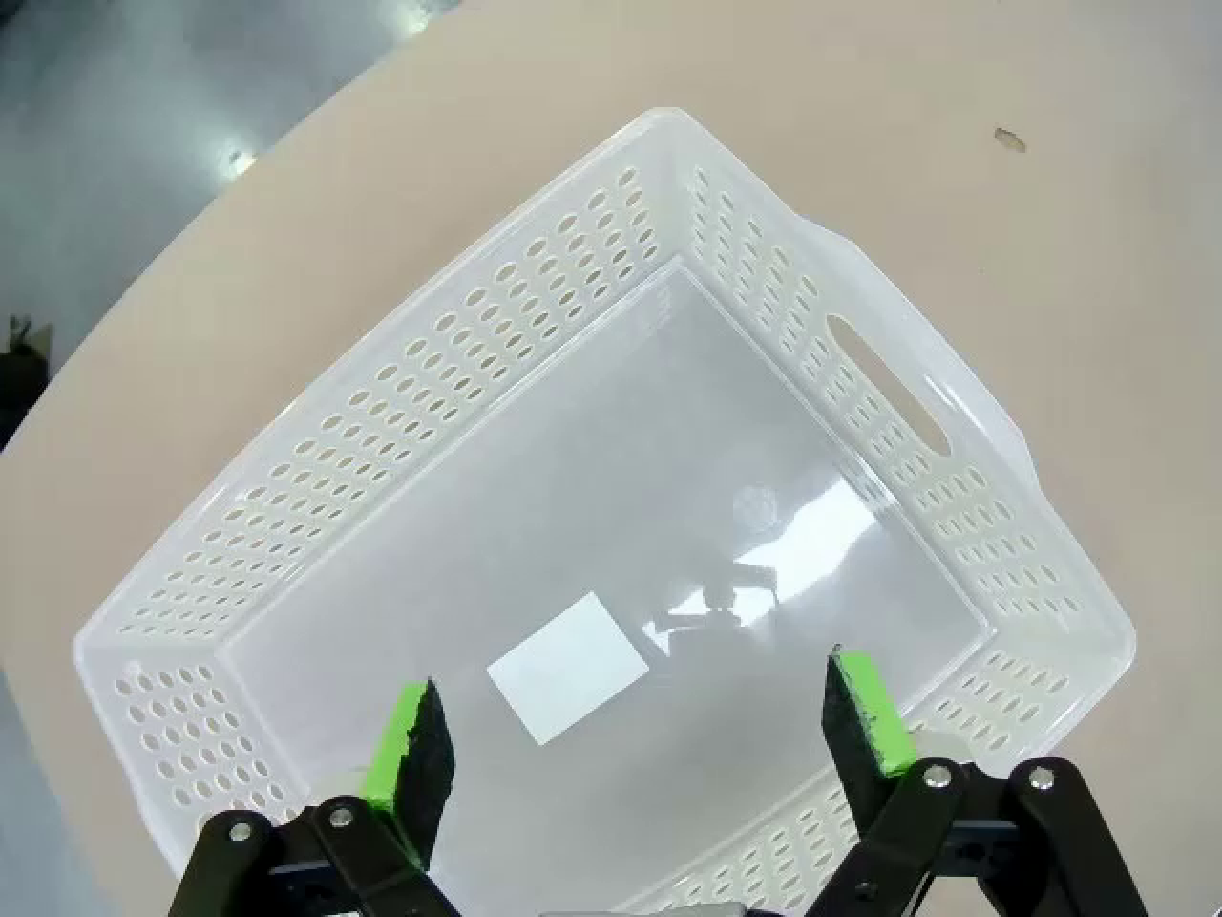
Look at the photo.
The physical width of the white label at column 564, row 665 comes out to 3.5 centimeters.
